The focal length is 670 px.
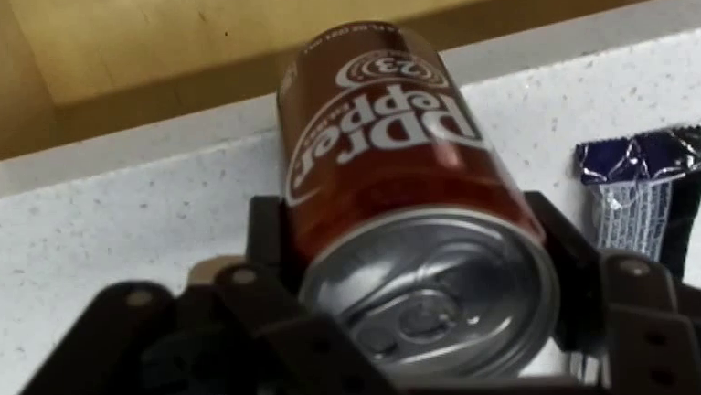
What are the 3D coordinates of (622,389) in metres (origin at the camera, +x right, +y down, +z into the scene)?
(0.035, 0.025, 0.093)

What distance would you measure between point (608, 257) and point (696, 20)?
0.16 m

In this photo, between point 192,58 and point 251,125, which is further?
point 192,58

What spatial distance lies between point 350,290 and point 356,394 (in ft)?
0.17

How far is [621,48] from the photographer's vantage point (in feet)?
0.83

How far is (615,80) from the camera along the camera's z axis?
0.843 feet

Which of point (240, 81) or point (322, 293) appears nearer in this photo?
point (322, 293)

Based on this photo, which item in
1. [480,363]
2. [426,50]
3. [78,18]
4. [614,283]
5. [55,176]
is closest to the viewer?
[614,283]

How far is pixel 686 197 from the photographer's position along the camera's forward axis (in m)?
0.27

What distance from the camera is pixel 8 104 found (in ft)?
1.07

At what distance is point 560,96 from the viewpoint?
25.7 centimetres

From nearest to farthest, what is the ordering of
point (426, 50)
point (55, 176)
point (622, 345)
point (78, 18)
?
1. point (622, 345)
2. point (426, 50)
3. point (55, 176)
4. point (78, 18)

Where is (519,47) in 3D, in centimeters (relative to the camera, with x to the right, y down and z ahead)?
(6.5, -5.9, 26.9)

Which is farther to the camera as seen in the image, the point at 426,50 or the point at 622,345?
the point at 426,50

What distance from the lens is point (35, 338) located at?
282mm

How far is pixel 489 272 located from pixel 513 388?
43 mm

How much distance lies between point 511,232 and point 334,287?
0.122 feet

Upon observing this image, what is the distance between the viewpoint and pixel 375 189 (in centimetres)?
14.0

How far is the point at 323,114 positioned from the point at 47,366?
0.09 metres

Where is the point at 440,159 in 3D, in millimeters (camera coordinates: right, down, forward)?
(19, -8, 146)

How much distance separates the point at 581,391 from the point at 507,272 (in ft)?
0.14

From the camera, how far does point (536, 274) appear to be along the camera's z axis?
144 mm

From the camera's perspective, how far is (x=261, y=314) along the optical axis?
0.365ft
